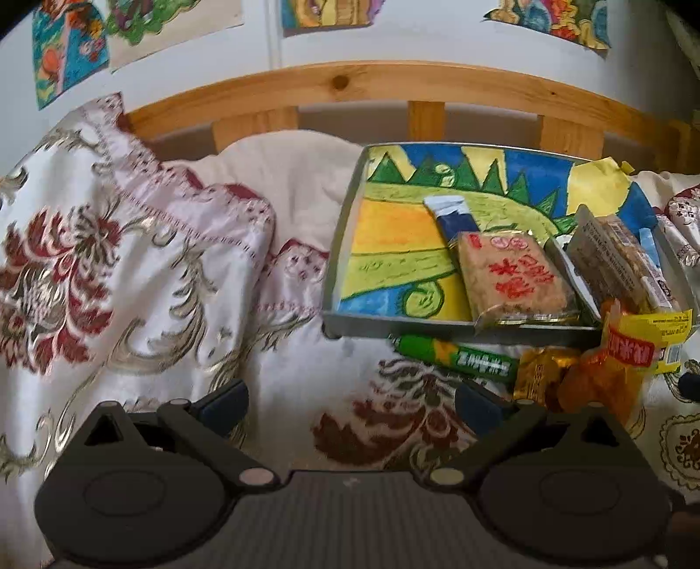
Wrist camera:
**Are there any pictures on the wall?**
Yes, several colourful pictures are on the wall.

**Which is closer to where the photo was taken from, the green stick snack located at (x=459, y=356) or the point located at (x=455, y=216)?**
the green stick snack

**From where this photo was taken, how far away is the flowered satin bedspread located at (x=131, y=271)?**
~250 mm

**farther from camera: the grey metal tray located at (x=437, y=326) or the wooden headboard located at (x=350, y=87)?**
the wooden headboard

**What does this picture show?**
A black gripper faces a bed with a floral cover, where packaged items lie in and beside a shallow tray with a colourful painted inside, in front of a wooden headboard.

